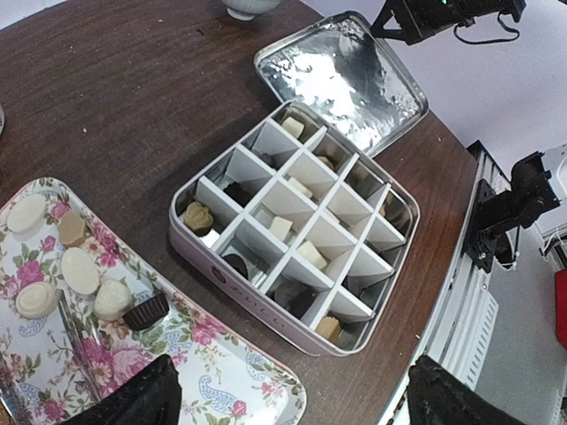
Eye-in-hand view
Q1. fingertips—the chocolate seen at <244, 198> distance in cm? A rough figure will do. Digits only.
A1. 17

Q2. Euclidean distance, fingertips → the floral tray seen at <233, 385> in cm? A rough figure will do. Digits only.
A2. 15

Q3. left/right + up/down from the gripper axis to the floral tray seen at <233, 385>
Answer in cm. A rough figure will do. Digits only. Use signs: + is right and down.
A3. -5, 12

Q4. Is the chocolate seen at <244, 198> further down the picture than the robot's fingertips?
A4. no

